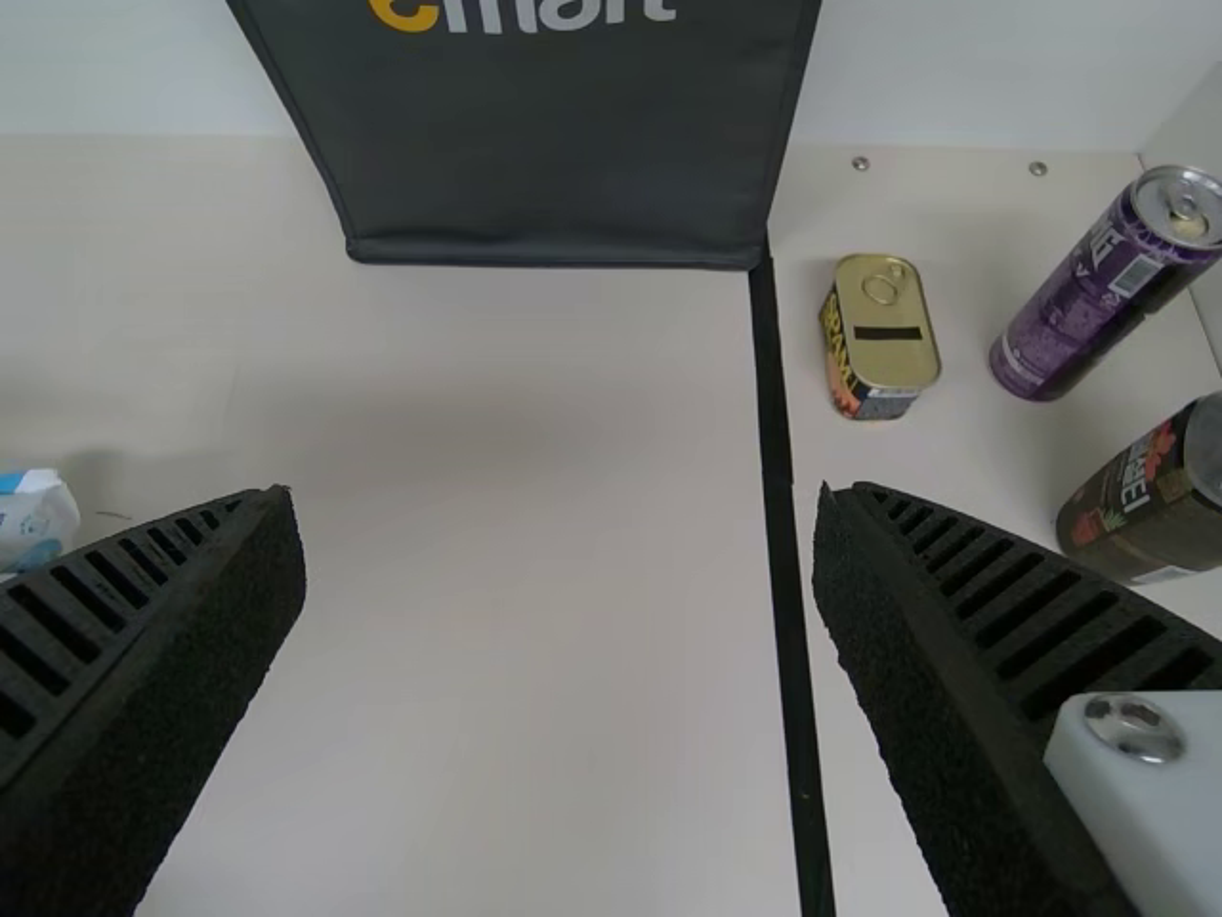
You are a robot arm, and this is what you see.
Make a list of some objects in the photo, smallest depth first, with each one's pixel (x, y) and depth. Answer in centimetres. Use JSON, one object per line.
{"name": "purple beverage can", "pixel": [1163, 230], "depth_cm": 36.9}
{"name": "black fabric bin", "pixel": [506, 132], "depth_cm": 43.7}
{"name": "gold tin can", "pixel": [881, 350], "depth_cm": 45.9}

